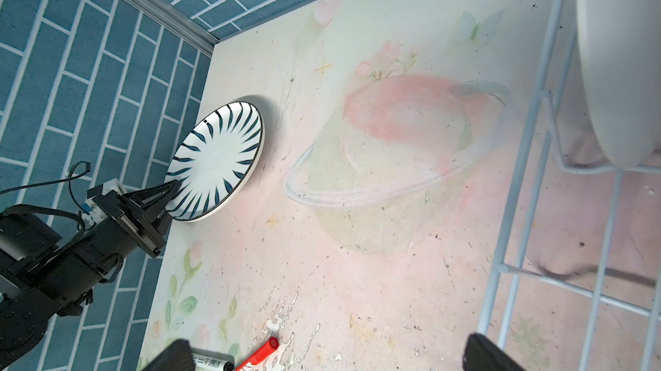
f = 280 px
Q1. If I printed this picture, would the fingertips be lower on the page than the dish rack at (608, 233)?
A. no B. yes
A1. B

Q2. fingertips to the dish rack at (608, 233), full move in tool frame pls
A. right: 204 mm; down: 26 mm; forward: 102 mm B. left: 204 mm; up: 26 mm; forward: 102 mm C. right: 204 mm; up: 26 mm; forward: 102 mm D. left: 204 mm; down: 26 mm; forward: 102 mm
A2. A

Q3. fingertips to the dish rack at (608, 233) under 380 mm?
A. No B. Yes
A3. B

